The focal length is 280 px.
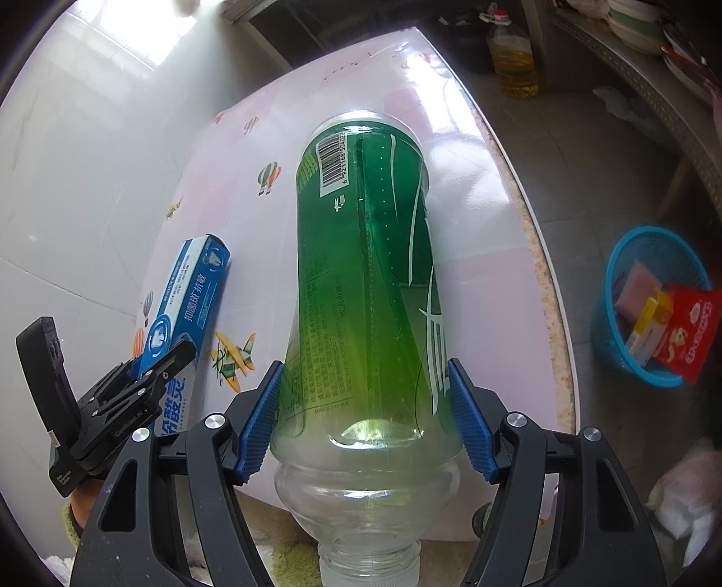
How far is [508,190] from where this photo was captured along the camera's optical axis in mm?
149

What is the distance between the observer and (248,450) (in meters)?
0.07

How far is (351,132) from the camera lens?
0.13 meters

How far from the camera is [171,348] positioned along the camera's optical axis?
6.73 inches

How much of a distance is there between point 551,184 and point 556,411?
2.313 feet

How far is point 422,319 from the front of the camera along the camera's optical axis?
107 mm

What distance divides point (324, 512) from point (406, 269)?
9.9 centimetres

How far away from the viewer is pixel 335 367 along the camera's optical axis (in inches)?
3.78

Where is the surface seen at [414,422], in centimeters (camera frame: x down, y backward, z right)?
(4.4, -8.9, 1.6)

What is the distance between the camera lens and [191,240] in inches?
8.65

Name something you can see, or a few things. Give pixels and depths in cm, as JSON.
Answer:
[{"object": "green bottle", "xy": [365, 280], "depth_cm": 10.5}]

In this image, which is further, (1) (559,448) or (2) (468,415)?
(2) (468,415)

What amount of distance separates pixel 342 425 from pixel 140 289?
536 mm

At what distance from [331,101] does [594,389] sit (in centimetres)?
69.3

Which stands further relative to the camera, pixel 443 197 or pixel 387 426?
pixel 443 197

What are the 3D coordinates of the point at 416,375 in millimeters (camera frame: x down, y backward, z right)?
(29, -97, 17)

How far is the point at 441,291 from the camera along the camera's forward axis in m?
0.15

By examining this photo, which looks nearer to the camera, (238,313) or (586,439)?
(586,439)
